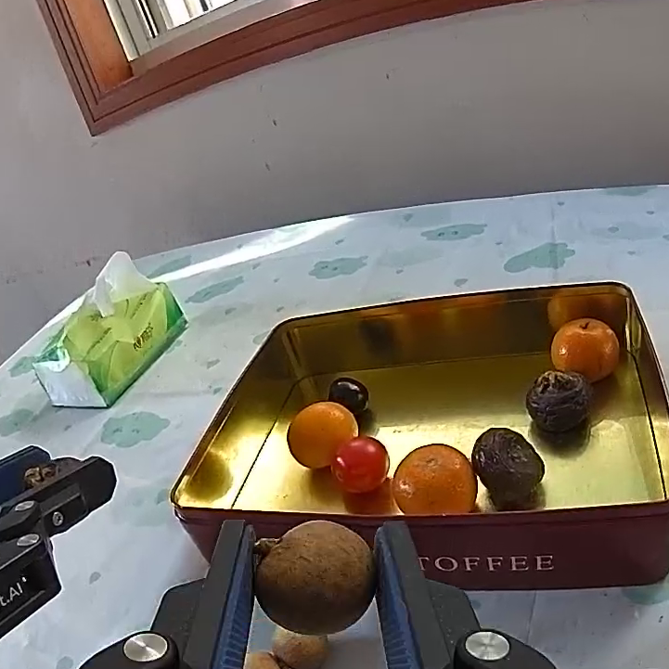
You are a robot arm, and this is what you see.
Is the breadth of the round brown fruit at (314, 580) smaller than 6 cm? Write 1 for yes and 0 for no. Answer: 1
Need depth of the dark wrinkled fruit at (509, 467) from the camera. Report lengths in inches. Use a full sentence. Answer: The depth of the dark wrinkled fruit at (509, 467) is 9.9 in.
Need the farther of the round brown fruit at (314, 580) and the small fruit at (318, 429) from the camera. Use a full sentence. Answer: Between the round brown fruit at (314, 580) and the small fruit at (318, 429), the greater distance from the camera belongs to the small fruit.
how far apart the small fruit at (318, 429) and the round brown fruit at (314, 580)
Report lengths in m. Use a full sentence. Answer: The 3D distance between the small fruit at (318, 429) and the round brown fruit at (314, 580) comes to 0.210 m.
